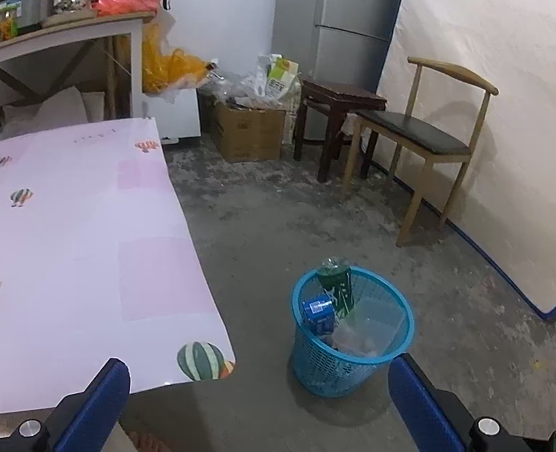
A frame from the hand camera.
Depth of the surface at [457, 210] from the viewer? 132.4 cm
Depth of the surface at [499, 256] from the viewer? 113.9 cm
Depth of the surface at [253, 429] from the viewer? 56.0 cm
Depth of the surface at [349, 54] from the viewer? 165.4 cm
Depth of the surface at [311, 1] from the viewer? 150.2 cm
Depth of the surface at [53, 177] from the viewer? 37.2 cm
